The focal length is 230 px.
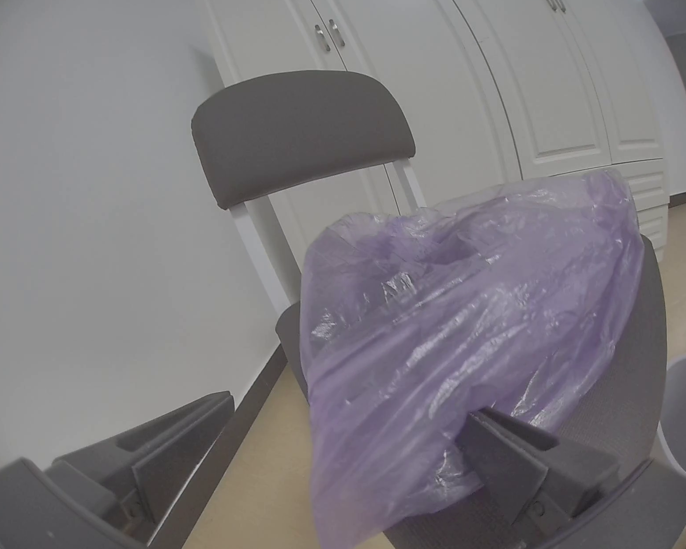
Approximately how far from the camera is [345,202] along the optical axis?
2.324 ft

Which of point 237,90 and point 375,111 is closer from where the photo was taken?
point 237,90

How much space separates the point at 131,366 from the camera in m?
0.382

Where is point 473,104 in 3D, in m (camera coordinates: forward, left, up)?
(0.511, -0.371, 0.483)

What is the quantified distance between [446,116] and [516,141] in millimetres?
223

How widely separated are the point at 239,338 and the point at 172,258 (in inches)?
13.81

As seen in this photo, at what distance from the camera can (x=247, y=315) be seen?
81.0cm

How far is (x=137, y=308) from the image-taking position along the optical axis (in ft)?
1.433

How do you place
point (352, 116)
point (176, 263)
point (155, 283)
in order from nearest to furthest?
1. point (352, 116)
2. point (155, 283)
3. point (176, 263)

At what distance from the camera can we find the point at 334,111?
0.341 m

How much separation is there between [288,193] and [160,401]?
714 mm

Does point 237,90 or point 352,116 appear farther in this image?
point 352,116

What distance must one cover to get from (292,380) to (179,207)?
73.9cm

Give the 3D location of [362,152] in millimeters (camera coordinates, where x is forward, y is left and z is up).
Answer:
(370, -34, 211)

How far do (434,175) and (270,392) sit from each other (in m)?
0.931

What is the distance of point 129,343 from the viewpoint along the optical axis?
0.394 metres

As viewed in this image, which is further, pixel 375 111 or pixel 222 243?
pixel 222 243

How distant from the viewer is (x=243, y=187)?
11.50 inches

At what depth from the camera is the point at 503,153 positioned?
0.544m

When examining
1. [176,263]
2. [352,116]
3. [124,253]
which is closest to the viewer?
[352,116]

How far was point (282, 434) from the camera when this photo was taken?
1.920 feet

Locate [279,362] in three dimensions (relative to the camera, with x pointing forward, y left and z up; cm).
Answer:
(88.8, 26.2, -36.6)

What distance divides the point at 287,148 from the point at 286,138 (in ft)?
0.051
